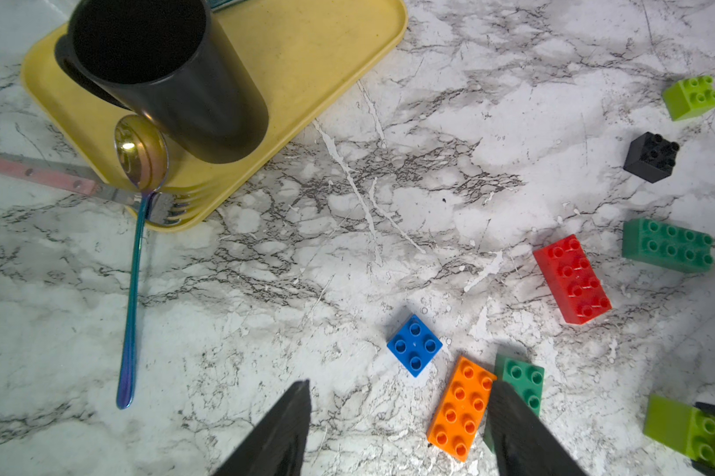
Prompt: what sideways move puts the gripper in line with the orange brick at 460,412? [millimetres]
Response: right by 49

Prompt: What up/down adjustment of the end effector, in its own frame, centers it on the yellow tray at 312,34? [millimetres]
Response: up by 118

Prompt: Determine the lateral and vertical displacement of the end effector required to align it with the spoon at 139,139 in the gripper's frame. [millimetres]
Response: left by 191; up by 45

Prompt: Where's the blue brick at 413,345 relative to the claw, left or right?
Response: right

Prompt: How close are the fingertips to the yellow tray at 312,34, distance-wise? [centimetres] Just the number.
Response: 30.3

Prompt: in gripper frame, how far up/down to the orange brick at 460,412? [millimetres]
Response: down by 126

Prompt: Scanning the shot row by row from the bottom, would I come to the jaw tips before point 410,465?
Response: nope

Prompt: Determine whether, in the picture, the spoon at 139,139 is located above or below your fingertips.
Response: above

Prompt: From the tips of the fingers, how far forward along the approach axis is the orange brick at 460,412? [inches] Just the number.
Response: 3.0

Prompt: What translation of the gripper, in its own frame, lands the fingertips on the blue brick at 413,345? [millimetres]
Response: right by 14; down by 83; forward by 97

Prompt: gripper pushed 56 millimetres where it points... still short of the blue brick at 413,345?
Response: yep

